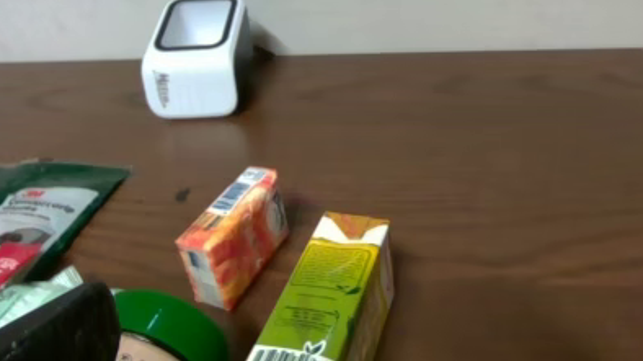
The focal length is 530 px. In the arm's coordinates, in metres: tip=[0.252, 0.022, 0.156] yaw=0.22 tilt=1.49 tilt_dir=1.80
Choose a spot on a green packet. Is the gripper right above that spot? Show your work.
Green packet: pixel (26, 203)
Going straight down, the gripper lands: below the picture
Gap right in the picture ≈ -0.268 m
Gap up in the picture ≈ 0.241 m
Picture right, in the arm's axes = (cos(yaw), sin(yaw)) = (cos(0.22), sin(0.22)) = (0.976, 0.218)
Picture up, in the arm's axes = (-sin(yaw), cos(yaw)) = (-0.218, 0.976)
Move = gap right · picture right + gap up · picture up = -0.268 · (0.976, 0.218) + 0.241 · (-0.218, 0.976) = (-0.314, 0.177) m
Goal = tip + move = (0.252, 0.022) + (-0.314, 0.177) = (-0.062, 0.199) m
Length of the move = √((-0.314)² + 0.177²) = 0.360 m
Lined up (within 0.02 m)? 0.360 ≥ 0.02, so no
